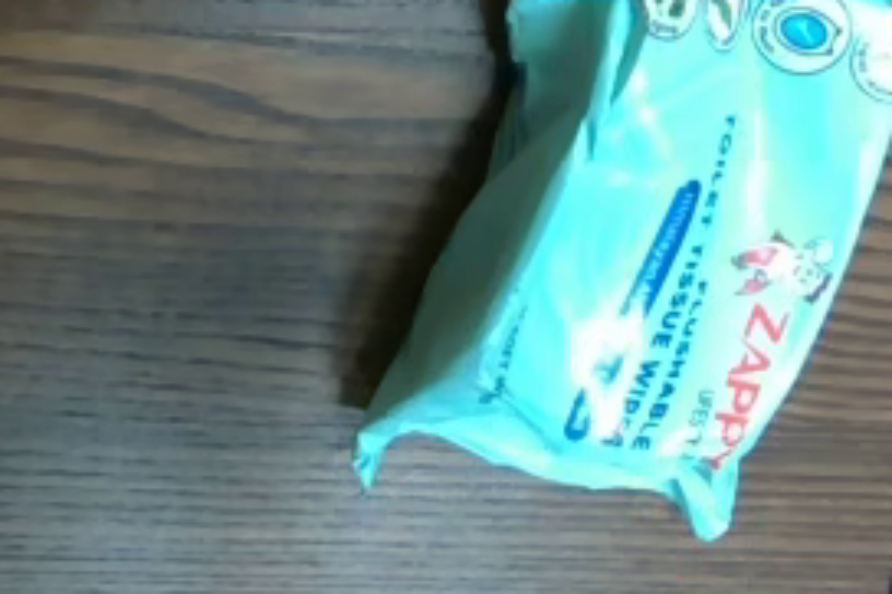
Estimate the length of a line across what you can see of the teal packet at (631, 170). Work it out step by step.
True size ≈ 6.0 cm
Edges: (500, 136), (856, 228)
Size in the image = √((856 - 500)² + (228 - 136)²) = 368 px
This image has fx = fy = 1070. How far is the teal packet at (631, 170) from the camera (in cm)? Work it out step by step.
Distance from the camera = focal length · true size / size in the image = 1070 · 6.0 / 368 = 17.4 cm
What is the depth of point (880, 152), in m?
0.17
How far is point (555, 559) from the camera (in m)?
0.23
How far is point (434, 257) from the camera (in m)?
0.20
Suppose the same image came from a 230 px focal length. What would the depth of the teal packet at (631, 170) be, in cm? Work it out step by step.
Distance from the camera = focal length · true size / size in the image = 230 · 6.0 / 368 = 3.8 cm
